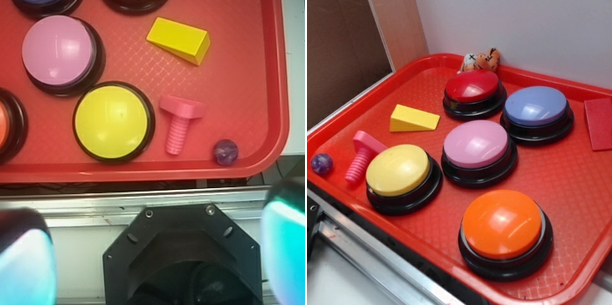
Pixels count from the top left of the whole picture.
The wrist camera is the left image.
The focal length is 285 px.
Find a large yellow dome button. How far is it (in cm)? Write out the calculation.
Pixel: (114, 122)
Endpoints: (73, 122), (154, 122)
Apparent span = 154 - 73 = 81 px
True span ~ 8.1 cm
Distance from the camera = focal length * true span / apparent span = 285 * 8.1 / 81 = 28.5 cm
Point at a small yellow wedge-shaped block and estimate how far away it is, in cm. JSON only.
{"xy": [180, 40], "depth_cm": 29.4}
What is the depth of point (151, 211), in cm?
28.5
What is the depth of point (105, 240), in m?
0.295
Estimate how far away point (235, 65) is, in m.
0.309
